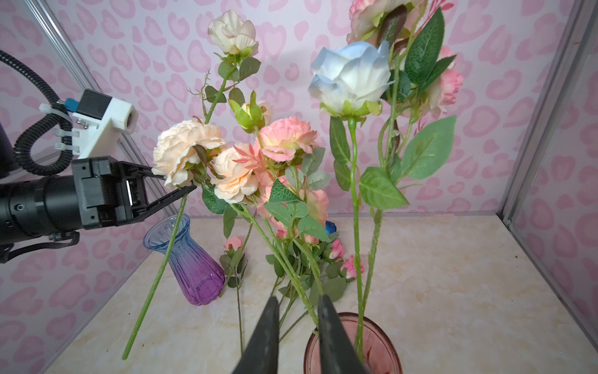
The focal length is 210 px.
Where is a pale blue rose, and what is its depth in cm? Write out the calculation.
Pixel: (352, 70)
Opposite edges: (310, 85), (390, 71)
Apparent size = sqrt((390 - 310)**2 + (85 - 71)**2) = 81 px
True size ~ 6.6 cm
Distance = focal length * true size / apparent size = 210 * 6.6 / 81 = 17.1 cm
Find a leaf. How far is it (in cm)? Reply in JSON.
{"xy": [428, 148], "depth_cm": 17.5}
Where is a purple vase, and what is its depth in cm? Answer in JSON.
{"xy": [198, 271], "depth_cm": 50.9}
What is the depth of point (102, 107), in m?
0.235
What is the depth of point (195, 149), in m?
0.198
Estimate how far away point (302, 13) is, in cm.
47.2
